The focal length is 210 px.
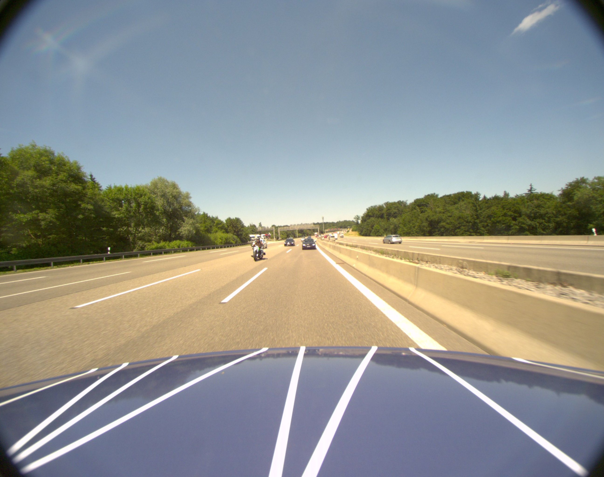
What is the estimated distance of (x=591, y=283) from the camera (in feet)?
20.1

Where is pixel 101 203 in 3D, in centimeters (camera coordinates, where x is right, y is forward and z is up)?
(-2237, 2346, 415)

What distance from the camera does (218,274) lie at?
1030 centimetres

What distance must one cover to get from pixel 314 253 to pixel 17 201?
2649 centimetres

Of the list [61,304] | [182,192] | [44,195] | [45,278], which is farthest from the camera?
[182,192]

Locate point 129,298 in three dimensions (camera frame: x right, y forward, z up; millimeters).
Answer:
(-5242, 6387, -1736)

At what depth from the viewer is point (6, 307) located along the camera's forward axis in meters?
5.84

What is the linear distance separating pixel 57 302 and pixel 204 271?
5321mm

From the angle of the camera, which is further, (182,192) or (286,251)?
(182,192)

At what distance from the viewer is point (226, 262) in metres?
15.3

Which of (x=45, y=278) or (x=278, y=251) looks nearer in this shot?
(x=45, y=278)

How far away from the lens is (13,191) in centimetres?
1773

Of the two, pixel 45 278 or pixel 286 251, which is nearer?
pixel 45 278

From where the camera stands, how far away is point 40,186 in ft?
60.4

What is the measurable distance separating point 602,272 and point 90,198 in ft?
122

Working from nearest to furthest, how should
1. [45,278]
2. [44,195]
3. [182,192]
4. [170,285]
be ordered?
1. [170,285]
2. [45,278]
3. [44,195]
4. [182,192]

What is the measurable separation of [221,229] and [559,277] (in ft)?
257

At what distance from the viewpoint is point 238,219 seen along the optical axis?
78848 mm

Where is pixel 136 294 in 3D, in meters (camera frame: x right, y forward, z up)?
(-5.32, 6.76, -1.72)

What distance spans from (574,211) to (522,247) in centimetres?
7967

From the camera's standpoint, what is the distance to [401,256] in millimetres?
9181

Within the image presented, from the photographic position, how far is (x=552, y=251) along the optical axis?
14512 millimetres

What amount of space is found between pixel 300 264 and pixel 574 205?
101 m
